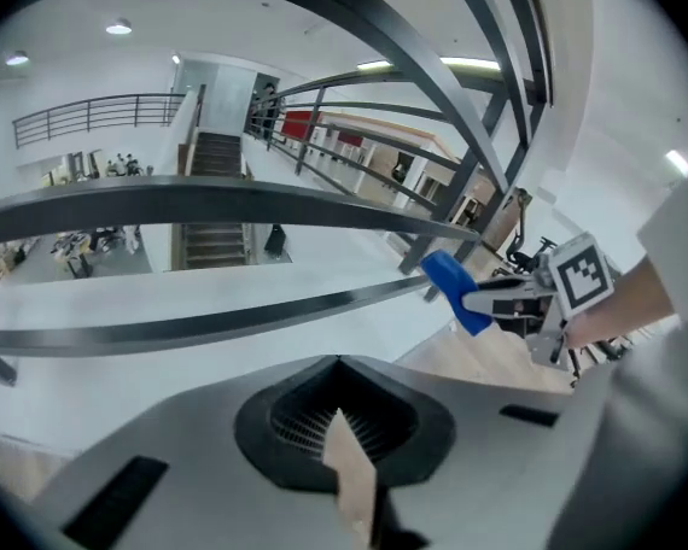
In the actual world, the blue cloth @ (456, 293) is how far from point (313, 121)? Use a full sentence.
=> The vector from the blue cloth @ (456, 293) to point (313, 121) has a length of 1.73 meters.
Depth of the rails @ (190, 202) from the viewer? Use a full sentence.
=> From the viewpoint of this photo, the rails @ (190, 202) are 0.13 meters away.
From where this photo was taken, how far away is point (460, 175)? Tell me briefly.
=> Judging by eye, point (460, 175) is 0.55 meters from the camera.
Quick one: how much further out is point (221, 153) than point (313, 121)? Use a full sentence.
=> In this image, point (221, 153) is behind point (313, 121) by roughly 2.24 meters.
